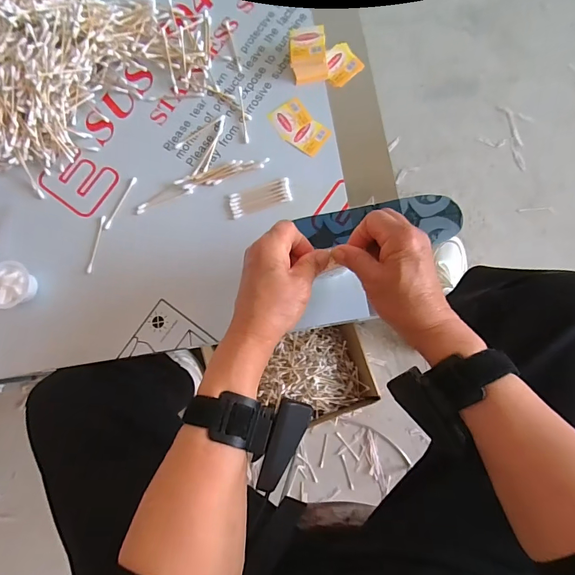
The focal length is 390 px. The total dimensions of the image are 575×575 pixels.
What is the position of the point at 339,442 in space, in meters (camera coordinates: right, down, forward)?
(0.111, 0.332, 0.825)

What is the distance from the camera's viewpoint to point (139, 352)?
0.440 meters

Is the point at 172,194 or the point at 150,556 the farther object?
the point at 172,194

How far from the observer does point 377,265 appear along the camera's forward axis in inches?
12.69

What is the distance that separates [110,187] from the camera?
0.473 metres

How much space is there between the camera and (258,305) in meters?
0.305

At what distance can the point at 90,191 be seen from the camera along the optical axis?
474 millimetres

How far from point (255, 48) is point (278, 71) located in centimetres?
4.3

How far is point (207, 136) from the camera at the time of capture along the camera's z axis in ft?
1.547

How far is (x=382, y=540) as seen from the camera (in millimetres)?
362

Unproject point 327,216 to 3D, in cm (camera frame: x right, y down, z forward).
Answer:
(4.6, -8.1, 44.3)

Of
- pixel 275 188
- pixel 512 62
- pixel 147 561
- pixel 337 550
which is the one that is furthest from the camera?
pixel 512 62

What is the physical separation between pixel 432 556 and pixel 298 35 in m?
0.551

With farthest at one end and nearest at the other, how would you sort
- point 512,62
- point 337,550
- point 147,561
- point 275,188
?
point 512,62
point 275,188
point 337,550
point 147,561

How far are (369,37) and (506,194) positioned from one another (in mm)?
502

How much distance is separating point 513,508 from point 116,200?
1.593 feet

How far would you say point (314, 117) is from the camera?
461 mm

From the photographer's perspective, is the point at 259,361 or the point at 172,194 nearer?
the point at 259,361

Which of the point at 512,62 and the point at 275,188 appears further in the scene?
the point at 512,62

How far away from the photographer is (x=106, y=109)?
488 millimetres

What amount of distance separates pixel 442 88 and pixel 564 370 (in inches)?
32.34

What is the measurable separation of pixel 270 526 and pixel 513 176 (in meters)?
0.880

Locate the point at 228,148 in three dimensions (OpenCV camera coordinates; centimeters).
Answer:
(-7.1, -16.8, 46.6)
